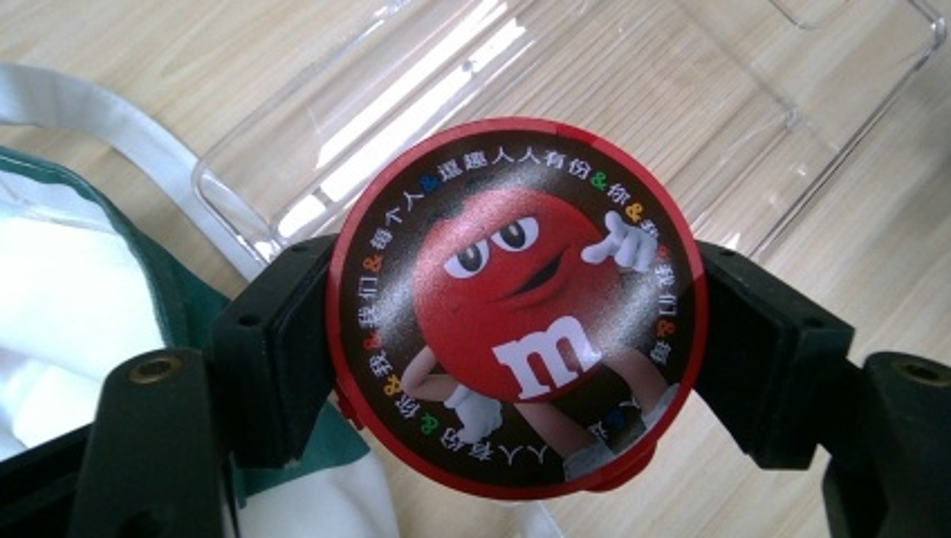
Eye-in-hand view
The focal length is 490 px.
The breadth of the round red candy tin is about 5.9 cm.
